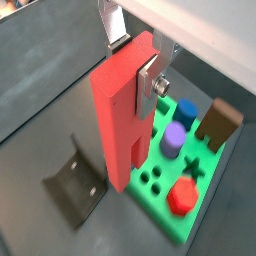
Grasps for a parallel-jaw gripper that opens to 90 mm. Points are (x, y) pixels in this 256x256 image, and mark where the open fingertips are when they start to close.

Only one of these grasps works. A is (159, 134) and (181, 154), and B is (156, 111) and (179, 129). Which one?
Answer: A

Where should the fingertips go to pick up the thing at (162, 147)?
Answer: [[158, 132], [184, 152]]

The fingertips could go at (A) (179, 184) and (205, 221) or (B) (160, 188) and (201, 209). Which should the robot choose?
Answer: B

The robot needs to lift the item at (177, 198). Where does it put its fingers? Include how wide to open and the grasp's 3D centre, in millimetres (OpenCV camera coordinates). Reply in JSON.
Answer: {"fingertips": [[169, 179], [192, 217]], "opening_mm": 71, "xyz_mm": [118, 112, 331]}

